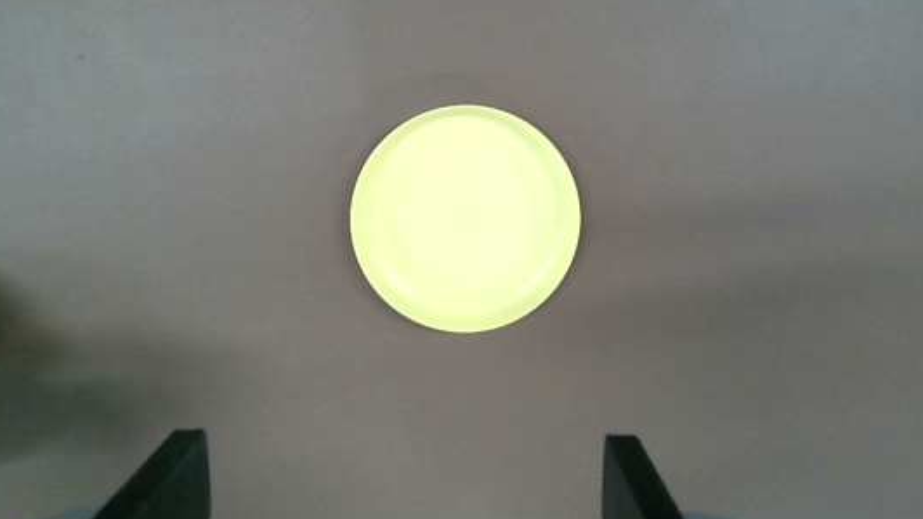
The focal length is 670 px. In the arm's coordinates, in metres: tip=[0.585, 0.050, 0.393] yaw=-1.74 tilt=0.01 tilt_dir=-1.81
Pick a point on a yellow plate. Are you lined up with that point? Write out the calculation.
Yellow plate: pixel (465, 200)
Where the gripper would land: (433, 225)
Offset right in the image ≈ 0.027 m
Offset up in the image ≈ 0.021 m
Image right, in the arm's axes = (cos(yaw), sin(yaw)) = (cos(-1.74), sin(-1.74)) = (-0.168, -0.986)
Image up, in the arm's axes = (-sin(yaw), cos(yaw)) = (0.986, -0.168)
Move = offset right · image right + offset up · image up = 0.027 · (-0.168, -0.986) + 0.021 · (0.986, -0.168) = (0.016, -0.030) m
Goal = tip + move = (0.585, 0.050) + (0.016, -0.030) = (0.601, 0.020) m
Distance to move = √(0.016² + (-0.030)²) = 0.034 m
Lined up (within 0.02 m)? 0.034 ≥ 0.02, so no
